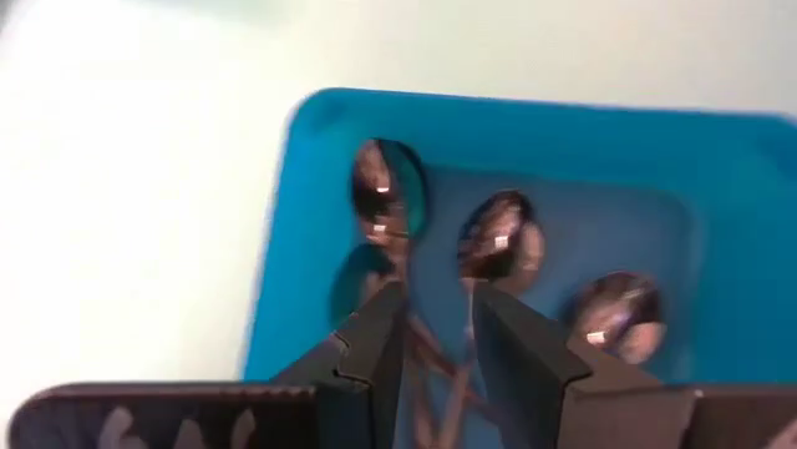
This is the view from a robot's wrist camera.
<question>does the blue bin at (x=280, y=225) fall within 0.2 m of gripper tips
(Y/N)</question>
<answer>Y</answer>
